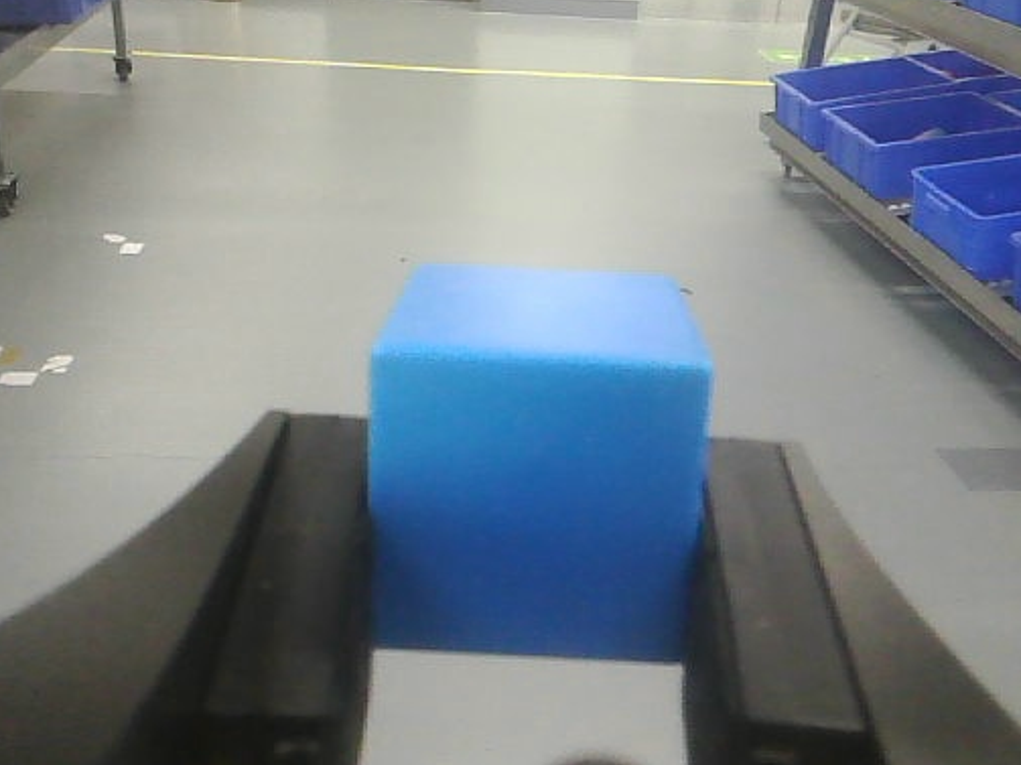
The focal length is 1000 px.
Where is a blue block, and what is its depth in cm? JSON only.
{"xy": [540, 398], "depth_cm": 9.5}
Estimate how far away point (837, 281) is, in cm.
261.2
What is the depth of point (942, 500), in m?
1.801
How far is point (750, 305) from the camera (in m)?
2.461
